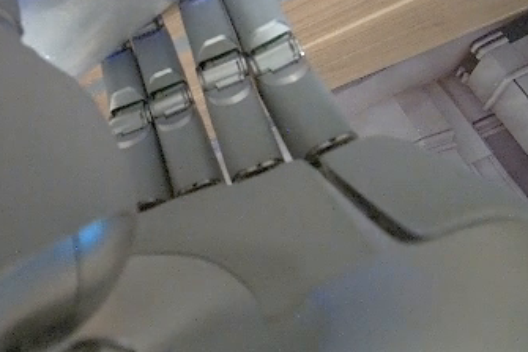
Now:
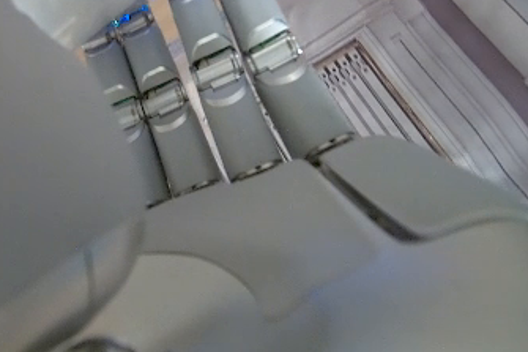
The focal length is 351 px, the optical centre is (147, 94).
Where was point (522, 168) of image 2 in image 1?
out of view
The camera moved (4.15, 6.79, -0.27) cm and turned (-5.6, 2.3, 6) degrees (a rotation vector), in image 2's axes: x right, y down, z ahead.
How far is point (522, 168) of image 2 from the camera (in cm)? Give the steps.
In image 1: out of view, so can't triangulate
Depth ≈ 33.8 cm
